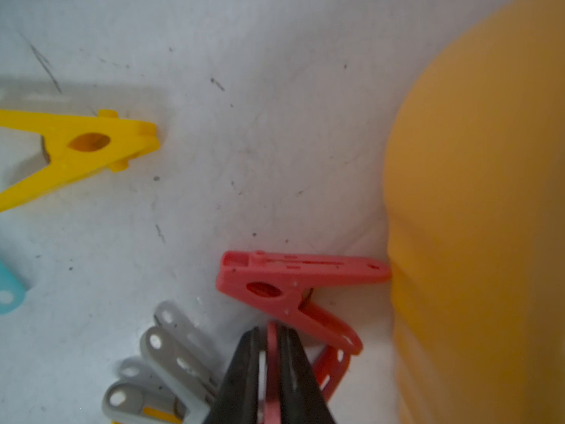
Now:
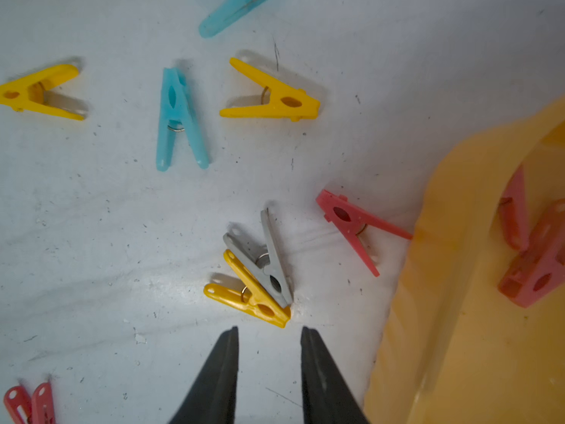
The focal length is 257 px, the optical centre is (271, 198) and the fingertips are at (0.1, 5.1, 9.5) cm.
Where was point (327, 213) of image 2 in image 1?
[241, 297]
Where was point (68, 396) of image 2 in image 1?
out of view
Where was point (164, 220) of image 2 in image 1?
[7, 401]
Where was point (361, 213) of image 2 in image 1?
[294, 276]
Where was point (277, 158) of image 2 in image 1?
[132, 234]
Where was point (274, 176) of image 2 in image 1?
[141, 263]
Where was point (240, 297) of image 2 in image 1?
out of view
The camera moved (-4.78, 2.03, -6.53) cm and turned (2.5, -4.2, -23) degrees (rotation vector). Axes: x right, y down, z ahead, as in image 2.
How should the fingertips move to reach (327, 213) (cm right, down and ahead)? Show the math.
Same point in image 1: (241, 297)
Lens distortion: small
Without the rotation = (241, 297) rotated by (-2.5, 4.2, 23) degrees = (221, 292)
Disparity in x = 221 - 327 = -106 px
Pixels from centre = 221 - 271 = -50 px
Depth = (focal length * move right - pixels from centre * move ahead) / disparity = (257 * (-4.78) - (-50) * (-6.53)) / (-106) = (-1228.46 - 326.5) / (-106) = -1554.96 / (-106) = 14.7 cm
Right of the camera = (x - centre x) * depth / focal length = (327 - 271) * 14.7 / 257 = 3.2 cm
Down from the camera = (y - centre y) * depth / focal length = (213 - 198) * 14.7 / 257 = 0.9 cm
Offset = (right, down, depth) - fingertips = (3.2, 0.9, 14.7) - (0.1, 5.1, 9.5) = (3.1, -4.2, 5.2) cm
Between the fingers? no
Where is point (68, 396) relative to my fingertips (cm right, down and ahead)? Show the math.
Same point in image 1: out of view, so can't triangulate
Depth by eye ~ 19.9 cm
Right of the camera ~ -15.8 cm
Down from the camera ~ 14.4 cm
Offset = (right, down, depth) - fingertips = (-15.8, 14.4, 19.9) - (0.1, 5.1, 9.5) = (-15.9, 9.3, 10.4) cm
Between the fingers? no
